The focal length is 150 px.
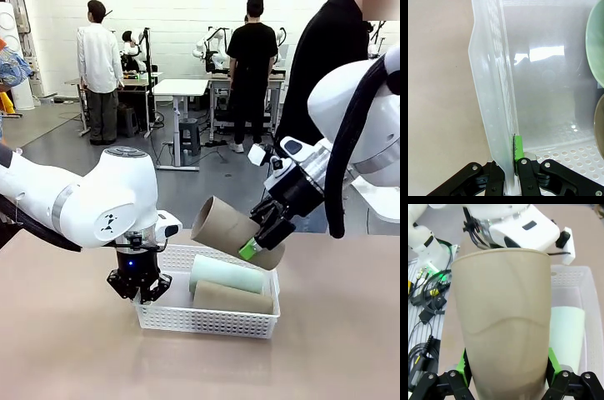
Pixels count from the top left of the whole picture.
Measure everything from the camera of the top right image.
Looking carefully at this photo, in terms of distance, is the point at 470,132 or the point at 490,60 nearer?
the point at 490,60

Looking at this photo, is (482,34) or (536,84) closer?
(482,34)

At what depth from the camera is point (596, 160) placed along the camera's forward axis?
0.17 meters

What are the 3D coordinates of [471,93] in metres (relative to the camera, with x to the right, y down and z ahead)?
(-0.039, -0.004, 0.164)

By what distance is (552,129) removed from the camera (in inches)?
7.74

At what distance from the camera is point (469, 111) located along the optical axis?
171 mm

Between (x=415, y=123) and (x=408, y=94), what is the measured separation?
1.69 inches

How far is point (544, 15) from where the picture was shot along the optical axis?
0.485 ft

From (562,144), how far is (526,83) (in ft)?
0.35

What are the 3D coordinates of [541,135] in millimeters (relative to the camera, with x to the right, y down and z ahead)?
(50, 52, 199)

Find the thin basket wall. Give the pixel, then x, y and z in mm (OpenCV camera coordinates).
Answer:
(495, 102), at (-6, 3, 83)

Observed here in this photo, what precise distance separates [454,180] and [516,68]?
13.2 centimetres

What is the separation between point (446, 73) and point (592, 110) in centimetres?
20.0

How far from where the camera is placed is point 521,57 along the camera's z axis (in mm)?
165

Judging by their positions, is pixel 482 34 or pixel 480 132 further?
pixel 480 132

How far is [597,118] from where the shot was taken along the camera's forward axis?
171 millimetres

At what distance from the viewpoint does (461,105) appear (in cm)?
16.9

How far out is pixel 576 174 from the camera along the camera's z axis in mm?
79
